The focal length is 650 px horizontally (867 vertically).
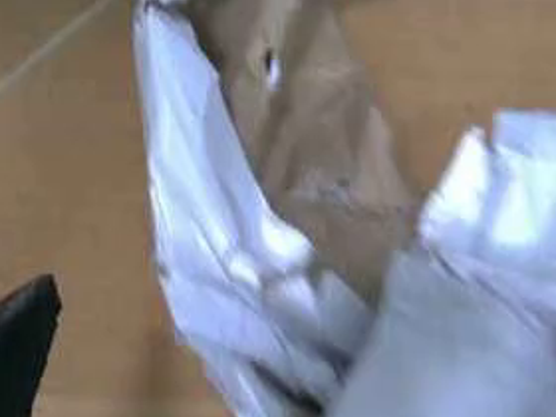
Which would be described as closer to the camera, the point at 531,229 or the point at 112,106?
the point at 531,229

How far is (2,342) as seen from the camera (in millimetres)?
94

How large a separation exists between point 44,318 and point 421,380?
7.3 centimetres

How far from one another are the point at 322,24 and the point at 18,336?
16.1 cm

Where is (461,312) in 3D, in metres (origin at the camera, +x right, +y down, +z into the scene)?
(0.038, 0.017, 0.135)

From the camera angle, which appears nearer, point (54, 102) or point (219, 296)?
point (219, 296)

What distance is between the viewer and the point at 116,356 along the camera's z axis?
0.623 feet

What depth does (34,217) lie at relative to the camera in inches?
8.29

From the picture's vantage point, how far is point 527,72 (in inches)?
9.30

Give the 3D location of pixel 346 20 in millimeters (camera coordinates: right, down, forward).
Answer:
(24, -51, 241)

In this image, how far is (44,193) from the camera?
215mm

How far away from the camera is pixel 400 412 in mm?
125

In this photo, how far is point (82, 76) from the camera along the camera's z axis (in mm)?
236

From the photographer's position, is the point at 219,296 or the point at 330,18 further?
the point at 330,18

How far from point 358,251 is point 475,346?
0.182ft

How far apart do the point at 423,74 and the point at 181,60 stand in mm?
101

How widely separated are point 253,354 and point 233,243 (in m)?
0.02

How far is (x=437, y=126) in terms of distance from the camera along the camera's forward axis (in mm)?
223

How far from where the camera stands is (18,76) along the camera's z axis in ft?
0.78

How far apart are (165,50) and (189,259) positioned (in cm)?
4.3

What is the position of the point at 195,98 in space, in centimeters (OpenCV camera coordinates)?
(-2.1, -2.1, 16.5)
